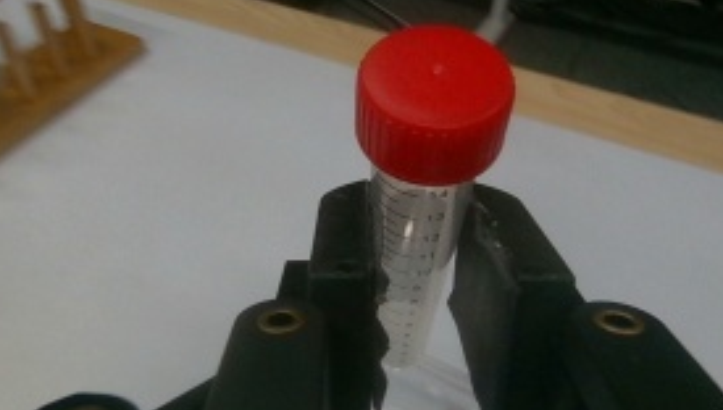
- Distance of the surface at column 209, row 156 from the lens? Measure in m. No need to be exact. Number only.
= 0.38
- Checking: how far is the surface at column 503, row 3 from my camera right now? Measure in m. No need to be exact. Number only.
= 1.67
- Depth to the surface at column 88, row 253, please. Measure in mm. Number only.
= 317
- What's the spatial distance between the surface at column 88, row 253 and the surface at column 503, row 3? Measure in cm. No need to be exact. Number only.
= 159
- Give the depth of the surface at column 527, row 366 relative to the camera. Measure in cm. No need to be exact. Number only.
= 8
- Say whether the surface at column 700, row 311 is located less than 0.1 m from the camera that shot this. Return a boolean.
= false
